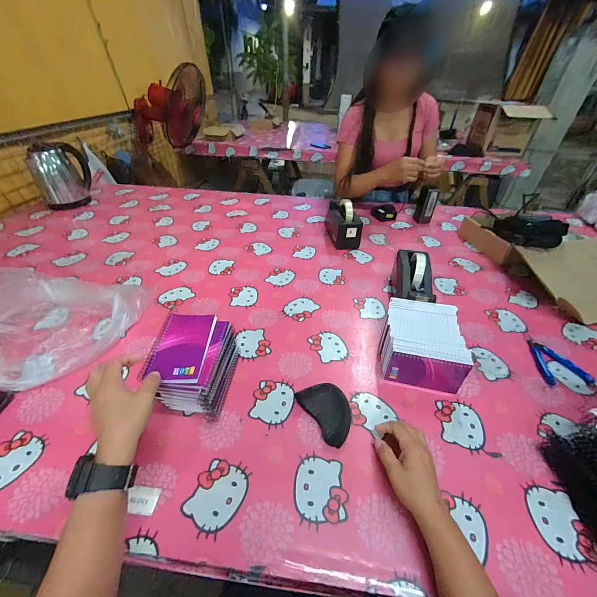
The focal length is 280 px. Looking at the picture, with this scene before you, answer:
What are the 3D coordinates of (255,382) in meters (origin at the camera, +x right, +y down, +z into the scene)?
(-0.080, 0.157, 0.520)

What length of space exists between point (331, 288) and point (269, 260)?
0.726 ft

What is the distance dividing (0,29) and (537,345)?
2.012 meters

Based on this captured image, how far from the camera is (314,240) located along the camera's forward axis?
93.7 centimetres

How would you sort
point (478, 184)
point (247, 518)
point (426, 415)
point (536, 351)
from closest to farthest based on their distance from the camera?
point (247, 518) → point (426, 415) → point (536, 351) → point (478, 184)

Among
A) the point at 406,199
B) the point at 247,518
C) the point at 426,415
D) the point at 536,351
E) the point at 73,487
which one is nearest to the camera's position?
the point at 73,487

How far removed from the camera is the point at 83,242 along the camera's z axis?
917mm

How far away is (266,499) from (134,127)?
6.529 feet

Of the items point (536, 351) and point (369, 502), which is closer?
point (369, 502)

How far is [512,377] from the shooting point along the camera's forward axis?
1.741 ft

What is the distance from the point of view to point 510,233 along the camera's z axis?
2.698 ft

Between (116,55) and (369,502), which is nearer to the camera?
(369,502)

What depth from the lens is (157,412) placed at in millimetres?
461

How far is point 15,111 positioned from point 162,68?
44.28 inches

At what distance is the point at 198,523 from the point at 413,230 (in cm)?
101.4

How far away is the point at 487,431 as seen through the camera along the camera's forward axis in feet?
1.504

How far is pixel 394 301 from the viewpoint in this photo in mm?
578

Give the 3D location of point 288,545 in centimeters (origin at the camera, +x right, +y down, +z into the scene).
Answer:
(-1.3, 30.9, 34.6)

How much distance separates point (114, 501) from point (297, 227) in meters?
0.886

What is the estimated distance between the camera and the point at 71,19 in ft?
4.238

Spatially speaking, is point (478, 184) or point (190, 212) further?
point (478, 184)

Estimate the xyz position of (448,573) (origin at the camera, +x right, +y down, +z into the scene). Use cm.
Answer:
(16.3, 29.9, 30.1)

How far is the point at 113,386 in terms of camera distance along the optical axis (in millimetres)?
336
